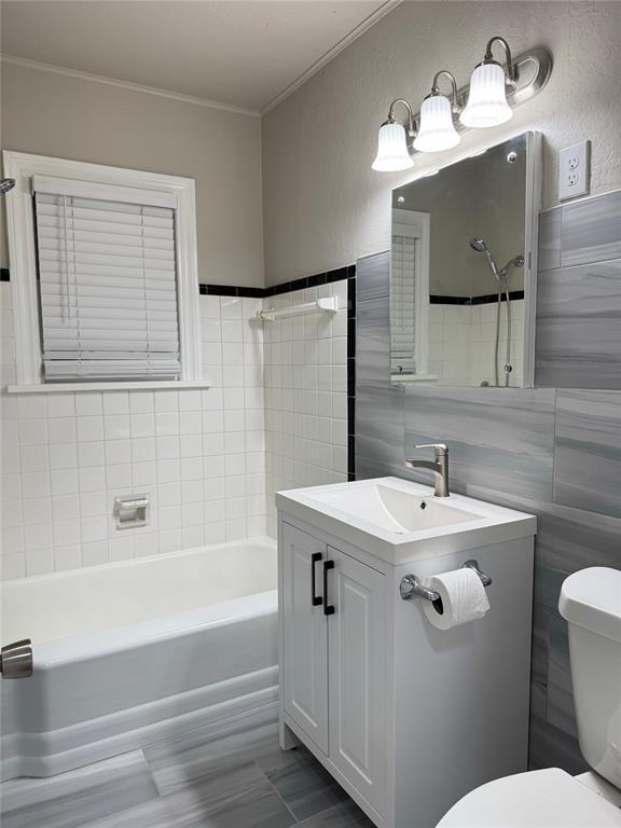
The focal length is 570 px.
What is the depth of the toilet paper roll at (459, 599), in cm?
132.8
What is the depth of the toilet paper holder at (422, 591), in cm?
135.0
